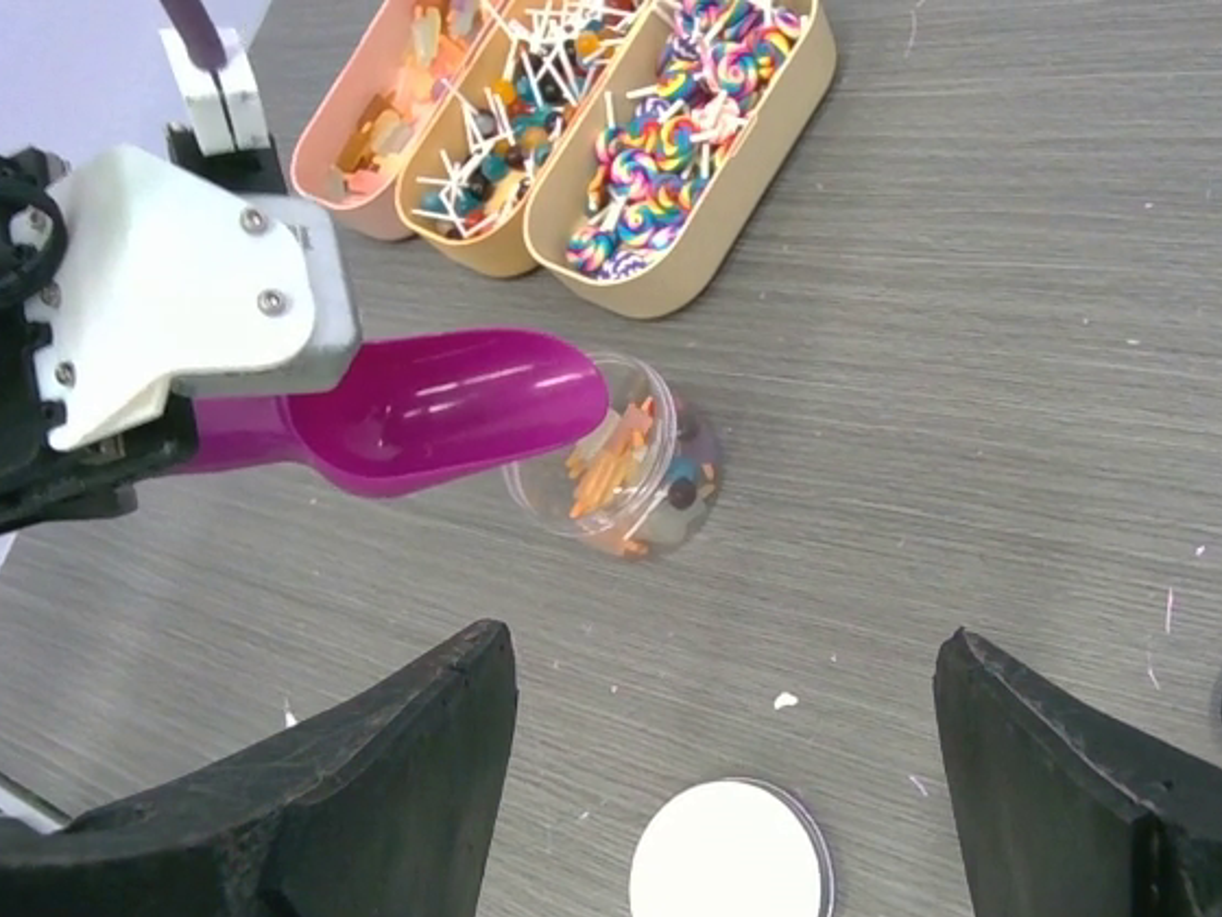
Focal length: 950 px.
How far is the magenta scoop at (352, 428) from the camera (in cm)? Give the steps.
Real span ≈ 14.6 cm
Opposite edges: (206, 473), (588, 358)
Span in the image = √((588 − 206)² + (473 − 358)²) = 399 px
Depth = focal length × real span ÷ span in the image = 950 × 14.6 ÷ 399 = 34.8 cm
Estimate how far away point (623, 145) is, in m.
0.492
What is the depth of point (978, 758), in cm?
12.2
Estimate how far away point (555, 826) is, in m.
0.419
